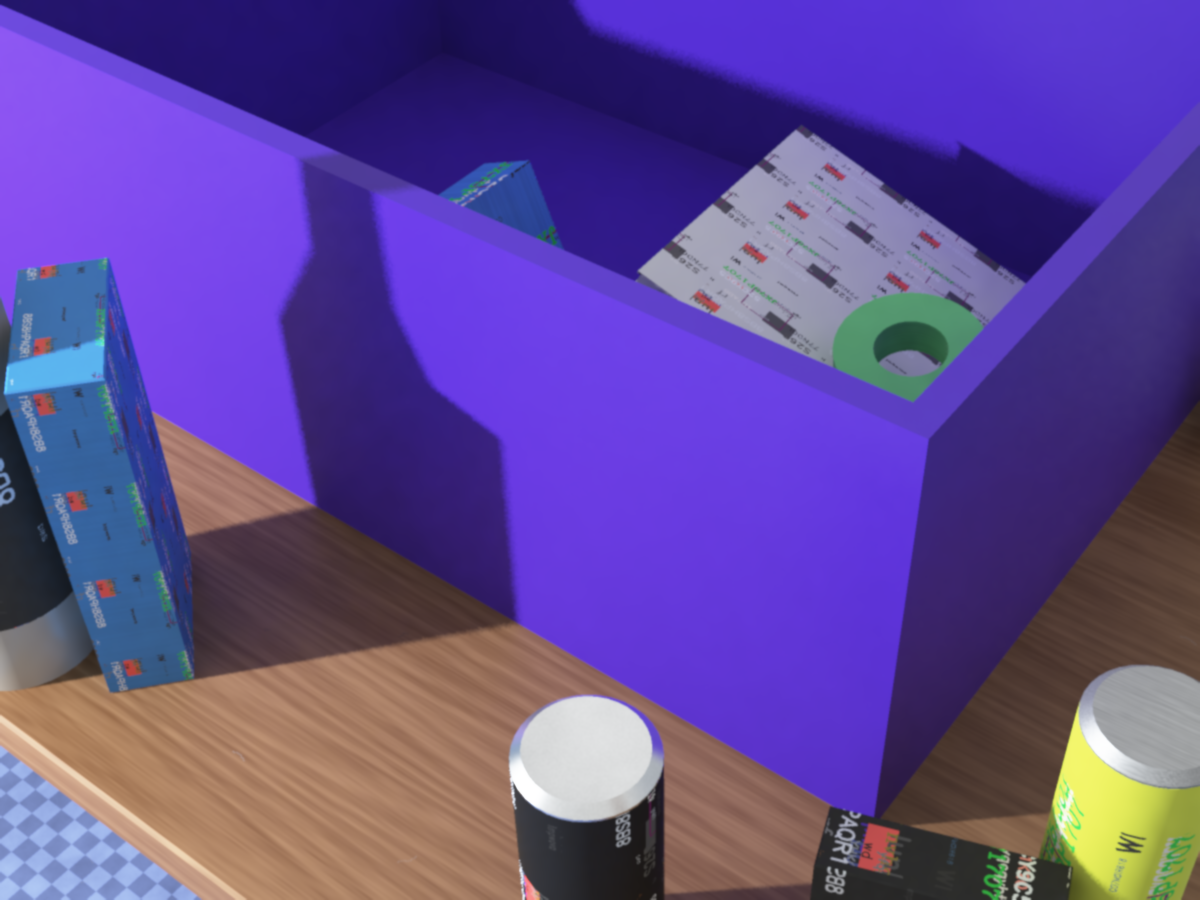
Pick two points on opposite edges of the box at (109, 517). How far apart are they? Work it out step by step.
Real size ≈ 19.7 cm
Edge pixels: (40, 267), (156, 684)
Size in the image = √((156 - 40)² + (684 - 267)²) = 433 px
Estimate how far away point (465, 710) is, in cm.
74.5
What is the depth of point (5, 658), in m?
0.745
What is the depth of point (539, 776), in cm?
55.3
